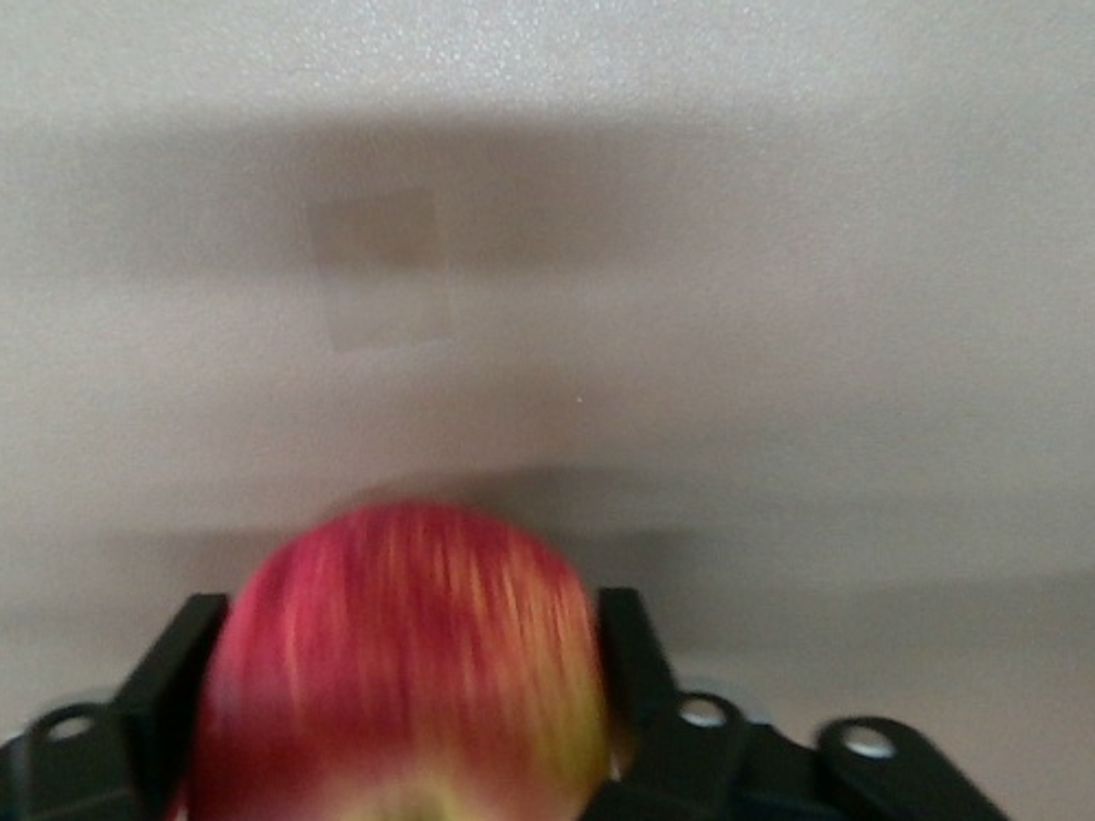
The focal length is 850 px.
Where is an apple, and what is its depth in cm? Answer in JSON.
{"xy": [402, 675], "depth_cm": 11.2}
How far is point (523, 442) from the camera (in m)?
0.16
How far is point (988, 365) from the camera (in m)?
0.16
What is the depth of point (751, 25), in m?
0.14
